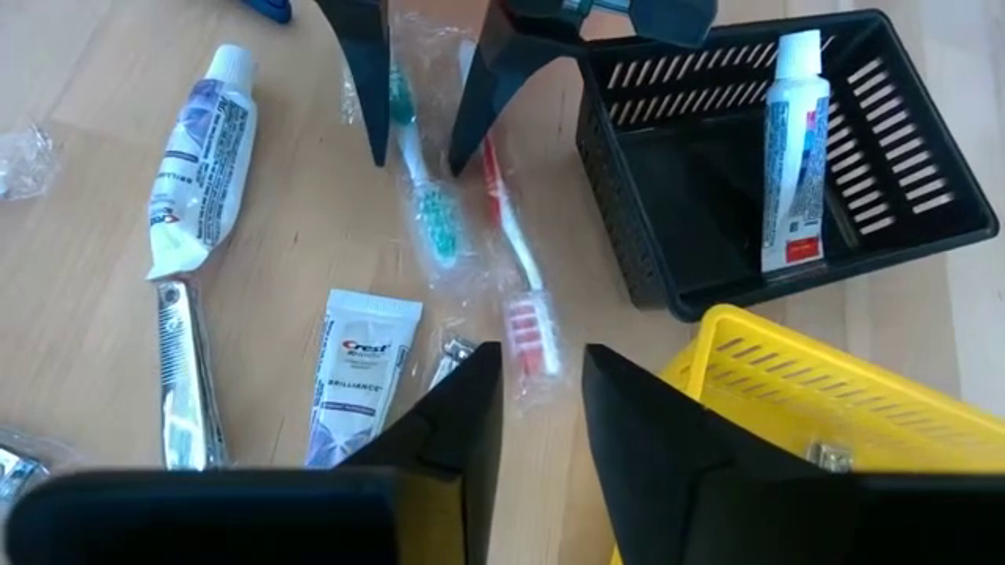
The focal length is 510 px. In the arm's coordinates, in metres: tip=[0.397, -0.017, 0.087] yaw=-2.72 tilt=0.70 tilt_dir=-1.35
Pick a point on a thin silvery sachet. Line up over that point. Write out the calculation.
Thin silvery sachet: at (182, 379)
Where the gripper would land: (485, 404)
Error right in the picture: about -0.108 m
Error up in the picture: about 0.006 m
Picture right, in the arm's axes = (cos(yaw), sin(yaw)) = (cos(-2.72), sin(-2.72)) = (-0.912, -0.409)
Picture up, in the arm's axes = (-sin(yaw), cos(yaw)) = (0.409, -0.912)
Move = error right * picture right + error up * picture up = -0.108 * (-0.912, -0.409) + 0.006 * (0.409, -0.912) = (0.101, 0.039) m
Goal = tip + move = (0.397, -0.017) + (0.101, 0.039) = (0.498, 0.022) m
Distance to move = sqrt(0.101^2 + 0.039^2) = 0.108 m
Lined up already (within 0.02 m)? 0.108 >= 0.02, so no
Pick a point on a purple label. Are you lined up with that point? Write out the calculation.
Purple label: at (204, 149)
Where the gripper would land: (485, 404)
Error right in the picture: about -0.110 m
Error up in the picture: about 0.089 m
Picture right, in the arm's axes = (cos(yaw), sin(yaw)) = (cos(-2.72), sin(-2.72)) = (-0.912, -0.409)
Picture up, in the arm's axes = (-sin(yaw), cos(yaw)) = (0.409, -0.912)
Move = error right * picture right + error up * picture up = -0.110 * (-0.912, -0.409) + 0.089 * (0.409, -0.912) = (0.137, -0.036) m
Goal = tip + move = (0.397, -0.017) + (0.137, -0.036) = (0.534, -0.053) m
Distance to move = sqrt(0.137^2 + (-0.036)^2) = 0.142 m
Lined up (within 0.02 m)? 0.142 >= 0.02, so no
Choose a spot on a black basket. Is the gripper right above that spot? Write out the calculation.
Black basket: at (880, 187)
Where the gripper would land: (485, 404)
Error right in the picture: about 0.183 m
Error up in the picture: about 0.101 m
Picture right, in the arm's axes = (cos(yaw), sin(yaw)) = (cos(-2.72), sin(-2.72)) = (-0.912, -0.409)
Picture up, in the arm's axes = (-sin(yaw), cos(yaw)) = (0.409, -0.912)
Move = error right * picture right + error up * picture up = 0.183 * (-0.912, -0.409) + 0.101 * (0.409, -0.912) = (-0.126, -0.167) m
Goal = tip + move = (0.397, -0.017) + (-0.126, -0.167) = (0.271, -0.184) m
Distance to move = sqrt((-0.126)^2 + (-0.167)^2) = 0.209 m
Lined up (within 0.02 m)? 0.209 >= 0.02, so no
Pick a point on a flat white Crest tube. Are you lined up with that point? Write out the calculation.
Flat white Crest tube: at (358, 369)
Where the gripper would land: (485, 404)
Error right in the picture: about -0.048 m
Error up in the picture: about 0.011 m
Picture right, in the arm's axes = (cos(yaw), sin(yaw)) = (cos(-2.72), sin(-2.72)) = (-0.912, -0.409)
Picture up, in the arm's axes = (-sin(yaw), cos(yaw)) = (0.409, -0.912)
Move = error right * picture right + error up * picture up = -0.048 * (-0.912, -0.409) + 0.011 * (0.409, -0.912) = (0.048, 0.010) m
Goal = tip + move = (0.397, -0.017) + (0.048, 0.010) = (0.445, -0.007) m
Distance to move = sqrt(0.048^2 + 0.010^2) = 0.049 m
Lined up (within 0.02 m)? 0.049 >= 0.02, so no
